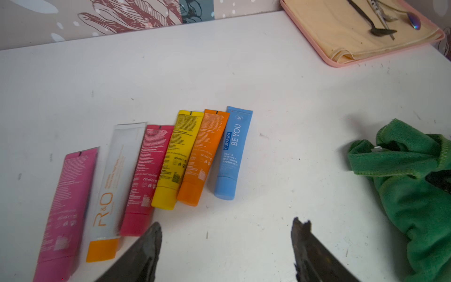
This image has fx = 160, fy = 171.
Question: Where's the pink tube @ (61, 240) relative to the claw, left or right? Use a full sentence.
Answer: Measured against the claw, the pink tube @ (61, 240) lies left.

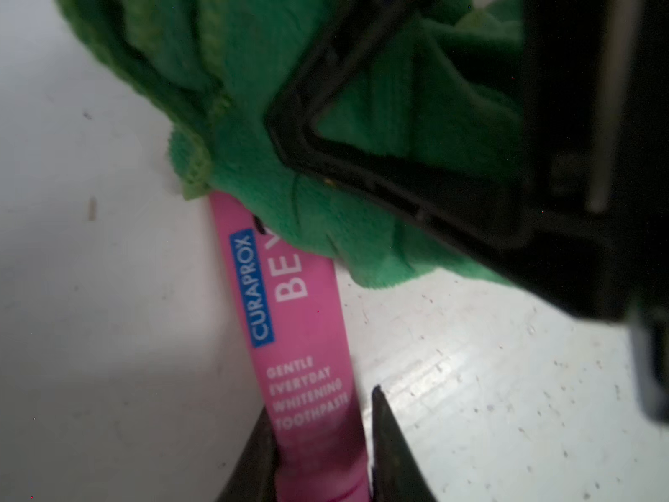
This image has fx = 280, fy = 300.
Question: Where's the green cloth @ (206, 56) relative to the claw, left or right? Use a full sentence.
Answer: Measured against the claw, the green cloth @ (206, 56) lies left.

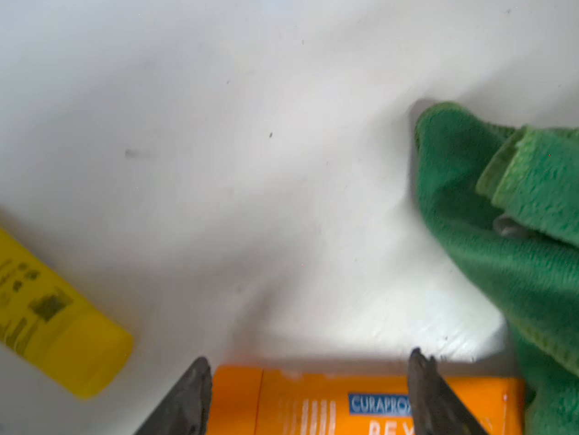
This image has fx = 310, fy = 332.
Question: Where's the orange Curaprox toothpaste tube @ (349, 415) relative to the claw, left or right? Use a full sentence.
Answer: Measured against the claw, the orange Curaprox toothpaste tube @ (349, 415) lies right.

